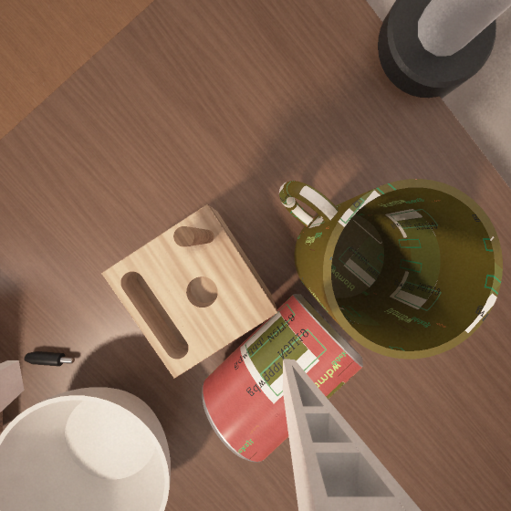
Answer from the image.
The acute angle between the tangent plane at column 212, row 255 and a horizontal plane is 0°.
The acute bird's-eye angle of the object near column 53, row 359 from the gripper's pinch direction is 5°.
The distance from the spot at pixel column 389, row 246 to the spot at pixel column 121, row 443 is 30.1 centimeters.
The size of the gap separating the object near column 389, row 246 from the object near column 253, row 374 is 0.5 centimeters.
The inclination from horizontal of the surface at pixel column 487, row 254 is 90°.
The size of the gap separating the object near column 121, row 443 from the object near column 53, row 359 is 2.6 centimeters.
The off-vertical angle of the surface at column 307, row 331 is 55°.
